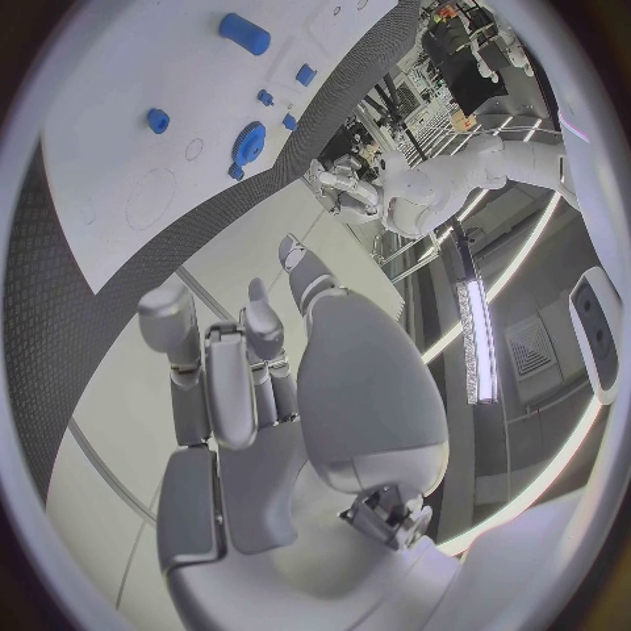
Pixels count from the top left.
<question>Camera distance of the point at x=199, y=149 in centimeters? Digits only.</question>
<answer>15.2</answer>
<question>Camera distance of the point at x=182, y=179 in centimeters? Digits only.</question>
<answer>16.3</answer>
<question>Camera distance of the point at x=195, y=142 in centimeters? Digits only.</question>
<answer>13.9</answer>
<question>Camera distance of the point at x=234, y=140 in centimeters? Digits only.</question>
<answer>19.6</answer>
